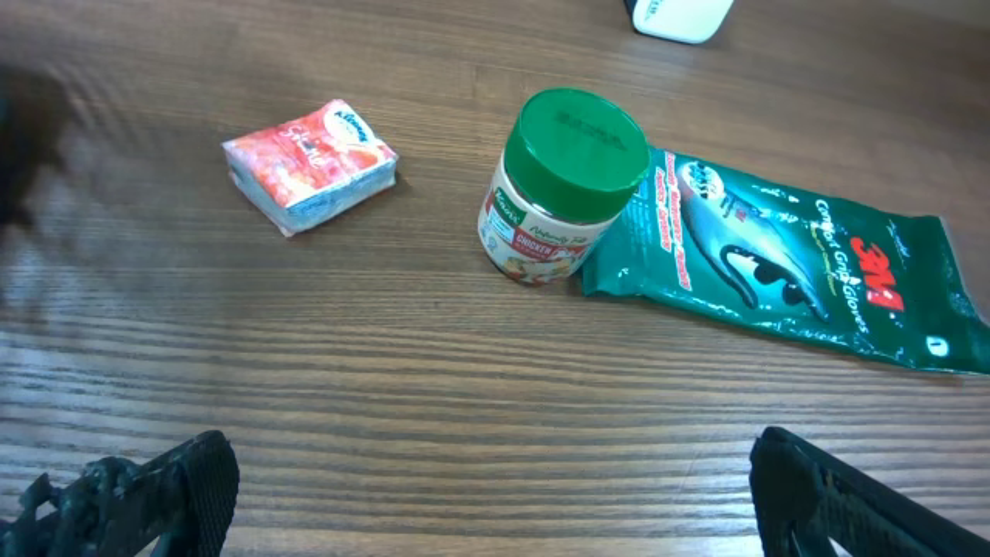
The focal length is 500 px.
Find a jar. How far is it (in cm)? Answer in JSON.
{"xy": [568, 177], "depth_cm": 21.6}
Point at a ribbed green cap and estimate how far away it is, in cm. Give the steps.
Location: (576, 147)
Endpoints: (516, 125), (638, 186)
Apparent size = √((638 - 516)² + (186 - 125)²) = 136 px
Physical size ≈ 6.1 cm
Depth = focal length · physical size / apparent size = 500 · 6.1 / 136 = 22.4 cm
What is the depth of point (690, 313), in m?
0.30
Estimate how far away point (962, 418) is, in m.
0.32
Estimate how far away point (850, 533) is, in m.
0.07
